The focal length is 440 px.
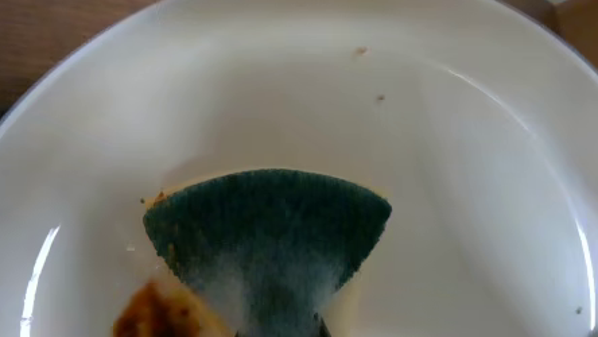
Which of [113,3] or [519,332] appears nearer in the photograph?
[519,332]

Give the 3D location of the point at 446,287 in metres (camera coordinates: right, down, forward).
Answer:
(0.042, 0.034, 0.124)

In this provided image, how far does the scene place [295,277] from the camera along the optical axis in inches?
3.11

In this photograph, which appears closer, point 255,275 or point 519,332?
point 255,275

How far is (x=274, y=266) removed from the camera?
0.078m

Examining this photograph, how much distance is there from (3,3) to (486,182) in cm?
19.0

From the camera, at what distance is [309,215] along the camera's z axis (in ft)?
0.265

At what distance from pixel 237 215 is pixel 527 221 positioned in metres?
0.086

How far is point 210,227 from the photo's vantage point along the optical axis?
0.260 ft

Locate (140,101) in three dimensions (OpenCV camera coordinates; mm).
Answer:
(-38, -16, 103)

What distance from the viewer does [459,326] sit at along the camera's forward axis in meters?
0.123

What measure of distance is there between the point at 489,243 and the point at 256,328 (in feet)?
0.256

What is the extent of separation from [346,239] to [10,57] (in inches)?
6.34

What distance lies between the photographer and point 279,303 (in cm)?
7.7

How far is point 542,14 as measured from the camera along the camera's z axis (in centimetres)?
67.5

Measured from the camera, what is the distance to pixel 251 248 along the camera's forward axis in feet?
0.257

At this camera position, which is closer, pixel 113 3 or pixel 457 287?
pixel 457 287

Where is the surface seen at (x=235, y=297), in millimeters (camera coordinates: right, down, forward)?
(-11, 23, 77)

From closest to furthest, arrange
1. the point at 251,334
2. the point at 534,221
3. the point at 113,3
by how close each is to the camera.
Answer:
the point at 251,334, the point at 534,221, the point at 113,3

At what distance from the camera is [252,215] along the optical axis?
0.260 ft

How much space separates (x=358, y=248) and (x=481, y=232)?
57 millimetres

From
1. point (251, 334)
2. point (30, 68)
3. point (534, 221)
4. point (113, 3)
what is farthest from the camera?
point (113, 3)

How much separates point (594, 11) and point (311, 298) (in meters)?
0.835
